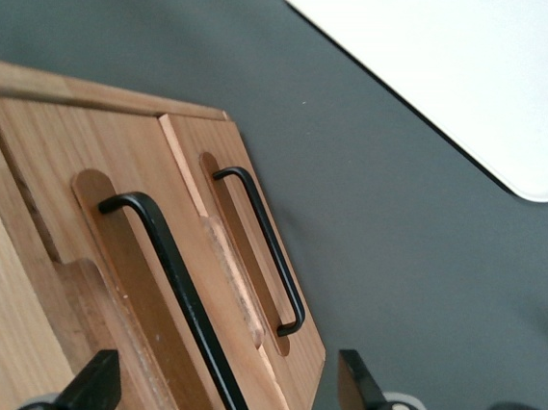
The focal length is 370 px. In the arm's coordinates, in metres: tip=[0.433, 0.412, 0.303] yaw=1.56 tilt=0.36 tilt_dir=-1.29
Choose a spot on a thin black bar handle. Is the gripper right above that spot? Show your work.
Thin black bar handle: at (190, 300)
Where the gripper would land: (331, 214)
Gap right in the image ≈ -0.041 m
Gap up in the image ≈ 0.001 m
Image right, in the arm's axes = (cos(yaw), sin(yaw)) = (cos(1.56), sin(1.56)) = (0.011, 1.000)
Image up, in the arm's axes = (-sin(yaw), cos(yaw)) = (-1.000, 0.011)
Move = gap right × image right + gap up × image up = -0.041 × (0.011, 1.000) + 0.001 × (-1.000, 0.011) = (-0.001, -0.041) m
Goal = tip + move = (0.433, 0.412) + (-0.001, -0.041) = (0.432, 0.371) m
Length of the move = √((-0.001)² + (-0.041)²) = 0.041 m
Lined up (within 0.02 m)? 0.041 ≥ 0.02, so no
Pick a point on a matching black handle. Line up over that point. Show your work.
Matching black handle: at (274, 249)
Where the gripper would land: (331, 214)
Gap right in the image ≈ -0.034 m
Gap up in the image ≈ -0.010 m
Image right, in the arm's axes = (cos(yaw), sin(yaw)) = (cos(1.56), sin(1.56)) = (0.011, 1.000)
Image up, in the arm's axes = (-sin(yaw), cos(yaw)) = (-1.000, 0.011)
Move = gap right × image right + gap up × image up = -0.034 × (0.011, 1.000) + (-0.010) × (-1.000, 0.011) = (0.010, -0.034) m
Goal = tip + move = (0.433, 0.412) + (0.010, -0.034) = (0.443, 0.378) m
Length of the move = √(0.010² + (-0.034)²) = 0.035 m
Lined up already (within 0.02 m)? 0.035 ≥ 0.02, so no
